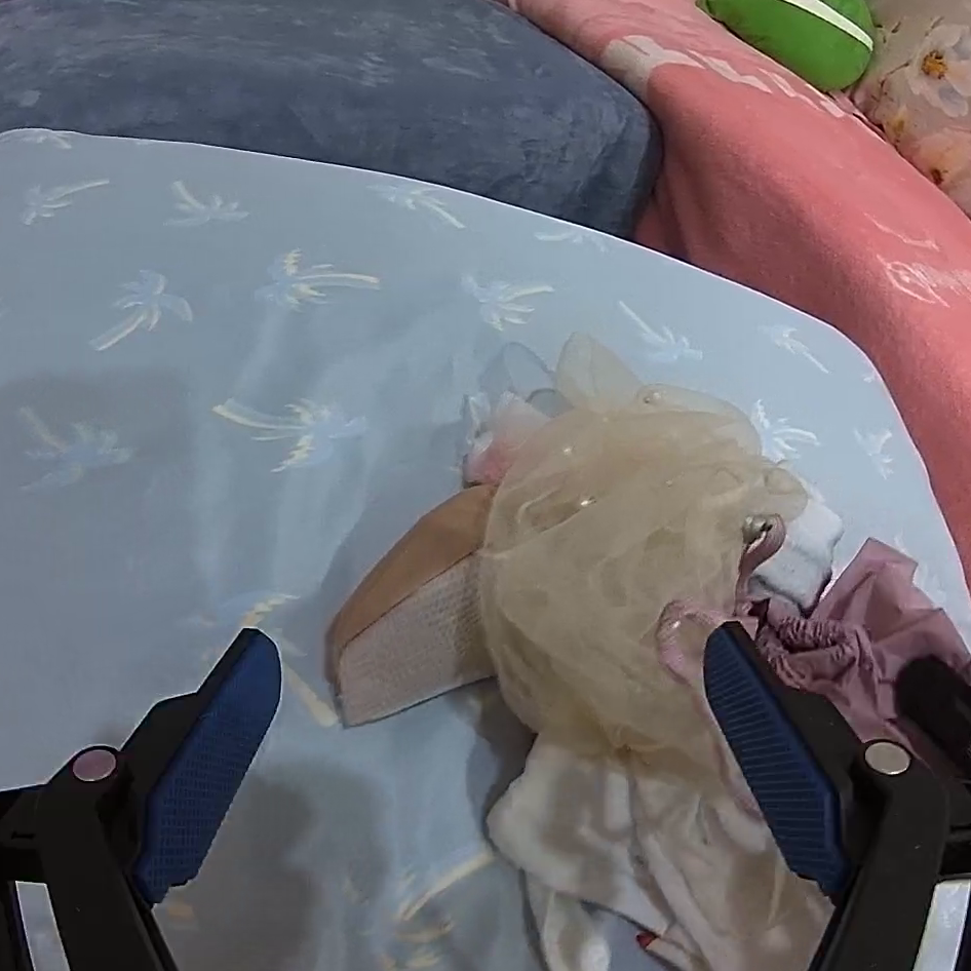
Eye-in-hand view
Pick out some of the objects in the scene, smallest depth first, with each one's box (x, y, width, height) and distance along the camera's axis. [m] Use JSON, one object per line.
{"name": "cream tulle fabric", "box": [480, 336, 328, 443], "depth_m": 0.145}
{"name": "beige fabric strap", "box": [326, 486, 169, 239], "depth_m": 0.166}

